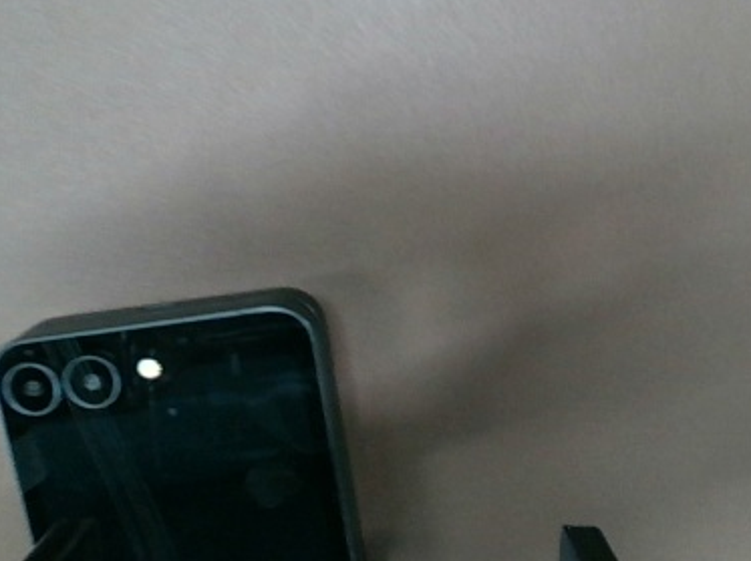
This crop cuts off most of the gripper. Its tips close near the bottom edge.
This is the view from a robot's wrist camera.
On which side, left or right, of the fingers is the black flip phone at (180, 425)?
For the black flip phone at (180, 425), it's left.
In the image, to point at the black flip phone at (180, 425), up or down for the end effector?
Up.
